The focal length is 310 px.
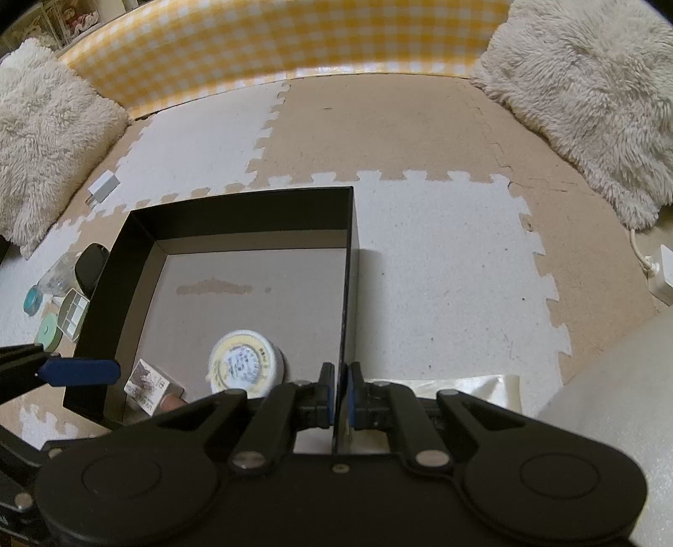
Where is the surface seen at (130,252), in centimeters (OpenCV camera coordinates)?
(-18.7, -3.4, 22.7)

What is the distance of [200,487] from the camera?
4.1 cm

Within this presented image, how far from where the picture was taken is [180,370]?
0.220 metres

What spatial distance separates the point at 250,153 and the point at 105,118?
380 millimetres

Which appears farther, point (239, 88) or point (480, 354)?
point (239, 88)

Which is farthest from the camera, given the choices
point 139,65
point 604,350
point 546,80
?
point 139,65

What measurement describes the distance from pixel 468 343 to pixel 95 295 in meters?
0.286

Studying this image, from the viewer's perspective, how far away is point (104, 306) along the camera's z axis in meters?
0.196

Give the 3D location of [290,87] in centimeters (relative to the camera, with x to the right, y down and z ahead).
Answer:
(-9.0, -34.4, 44.0)

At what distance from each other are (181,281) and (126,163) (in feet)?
1.085

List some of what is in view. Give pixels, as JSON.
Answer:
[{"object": "green disc", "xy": [48, 333]}, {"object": "clear bottle", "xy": [55, 280]}]

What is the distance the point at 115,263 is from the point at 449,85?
1.692ft

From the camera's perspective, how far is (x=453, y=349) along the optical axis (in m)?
0.213

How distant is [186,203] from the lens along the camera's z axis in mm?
221

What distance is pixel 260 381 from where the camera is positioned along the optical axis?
0.639 ft

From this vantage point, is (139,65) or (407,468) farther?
(139,65)

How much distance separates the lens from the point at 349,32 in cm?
36.8

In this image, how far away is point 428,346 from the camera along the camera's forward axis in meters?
0.216
